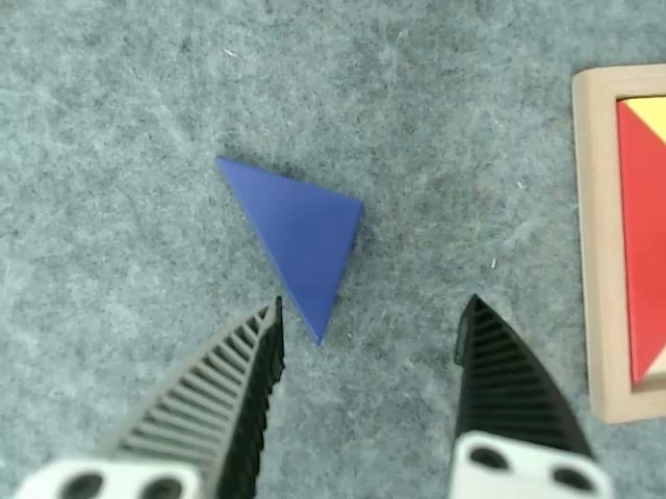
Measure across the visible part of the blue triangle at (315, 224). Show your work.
Physical span ≈ 3.3 cm
Edges: (267, 251), (358, 201)
Span in the image = √((358 − 267)² + (251 − 201)²) = 104 px
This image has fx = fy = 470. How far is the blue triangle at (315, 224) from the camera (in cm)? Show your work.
Depth = focal length × physical span / span in the image = 470 × 3.3 / 104 = 14.9 cm
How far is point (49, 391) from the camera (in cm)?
14.8
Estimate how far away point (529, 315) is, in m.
0.17
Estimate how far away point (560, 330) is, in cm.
16.9
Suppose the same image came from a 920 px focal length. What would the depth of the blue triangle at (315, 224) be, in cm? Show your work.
Depth = focal length × physical span / span in the image = 920 × 3.3 / 104 = 29.2 cm
